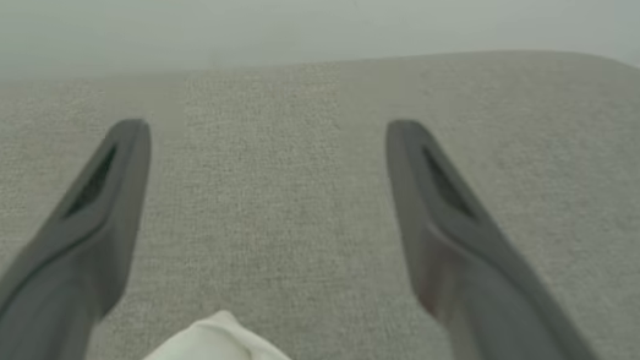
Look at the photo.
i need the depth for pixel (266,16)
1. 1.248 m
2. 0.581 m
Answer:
2
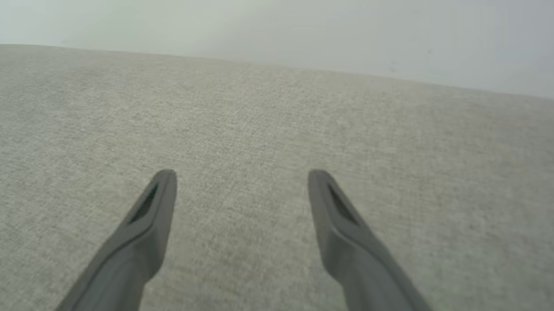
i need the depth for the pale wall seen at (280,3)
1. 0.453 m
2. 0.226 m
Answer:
1
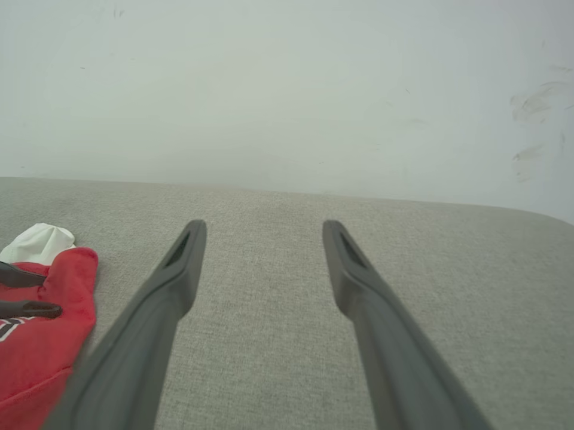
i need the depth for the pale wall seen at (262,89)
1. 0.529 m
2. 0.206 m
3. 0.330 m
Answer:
1
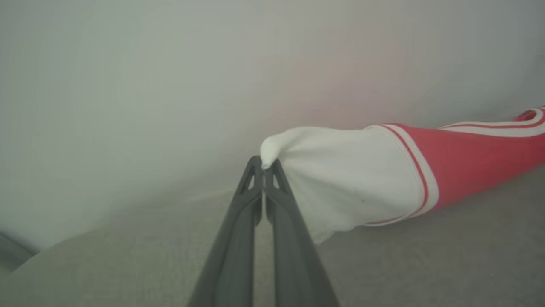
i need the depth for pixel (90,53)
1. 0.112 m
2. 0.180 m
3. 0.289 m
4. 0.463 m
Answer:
3
